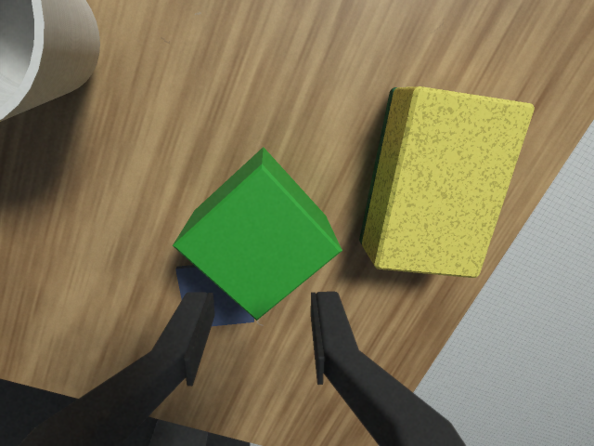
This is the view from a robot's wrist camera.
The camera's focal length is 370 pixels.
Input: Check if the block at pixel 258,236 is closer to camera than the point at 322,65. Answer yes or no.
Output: yes
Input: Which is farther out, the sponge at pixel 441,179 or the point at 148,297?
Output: the point at 148,297
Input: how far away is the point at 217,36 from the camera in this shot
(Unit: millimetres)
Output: approx. 198 mm
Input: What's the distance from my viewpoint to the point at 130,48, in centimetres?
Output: approx. 19.7 cm
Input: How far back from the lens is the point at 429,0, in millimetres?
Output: approx. 200 mm
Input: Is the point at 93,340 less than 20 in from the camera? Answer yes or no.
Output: yes
